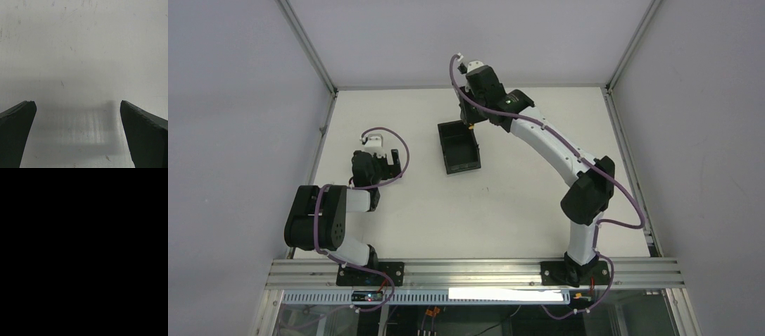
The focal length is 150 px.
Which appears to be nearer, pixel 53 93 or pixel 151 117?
pixel 151 117

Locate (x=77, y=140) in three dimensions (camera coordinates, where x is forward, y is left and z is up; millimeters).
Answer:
(155, 6, -58)

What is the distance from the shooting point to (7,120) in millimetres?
93

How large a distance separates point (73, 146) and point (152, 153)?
0.279 ft

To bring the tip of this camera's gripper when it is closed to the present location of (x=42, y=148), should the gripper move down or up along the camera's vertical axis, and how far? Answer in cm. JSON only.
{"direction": "down", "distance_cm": 4.5}

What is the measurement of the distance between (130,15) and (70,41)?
90 mm

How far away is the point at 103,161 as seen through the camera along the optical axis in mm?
152

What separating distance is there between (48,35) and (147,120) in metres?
0.149

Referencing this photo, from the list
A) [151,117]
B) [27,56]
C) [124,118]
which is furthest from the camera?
[27,56]

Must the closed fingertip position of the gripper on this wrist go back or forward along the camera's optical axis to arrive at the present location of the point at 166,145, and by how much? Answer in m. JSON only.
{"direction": "back", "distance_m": 0.074}

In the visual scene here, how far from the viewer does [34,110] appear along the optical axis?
15.2 cm

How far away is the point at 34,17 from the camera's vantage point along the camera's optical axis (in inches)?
7.61

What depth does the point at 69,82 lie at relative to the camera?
0.566 ft

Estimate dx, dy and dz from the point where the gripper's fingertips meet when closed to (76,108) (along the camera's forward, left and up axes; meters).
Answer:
(0.016, 0.000, -0.007)

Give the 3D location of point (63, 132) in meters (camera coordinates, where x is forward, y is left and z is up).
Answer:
(0.156, 0.021, -0.050)

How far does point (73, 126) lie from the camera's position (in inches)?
6.25

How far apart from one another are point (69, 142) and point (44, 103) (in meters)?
0.049

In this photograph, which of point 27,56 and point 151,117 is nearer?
point 151,117

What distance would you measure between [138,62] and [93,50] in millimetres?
56

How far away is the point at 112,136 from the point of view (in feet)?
0.525

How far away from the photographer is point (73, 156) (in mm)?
150

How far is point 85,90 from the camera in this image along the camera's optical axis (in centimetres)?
17.1

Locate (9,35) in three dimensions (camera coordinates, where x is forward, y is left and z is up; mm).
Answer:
(182, 92, 59)

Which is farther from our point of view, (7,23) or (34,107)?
(7,23)

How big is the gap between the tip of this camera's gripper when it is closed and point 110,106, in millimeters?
42

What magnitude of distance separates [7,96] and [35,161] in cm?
7.3

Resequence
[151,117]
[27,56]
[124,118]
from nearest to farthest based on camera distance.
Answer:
[151,117]
[124,118]
[27,56]
